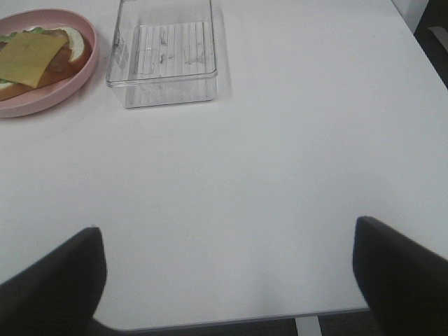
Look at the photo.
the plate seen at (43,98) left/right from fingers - 21.4 cm left.
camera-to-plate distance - 43.1 cm.
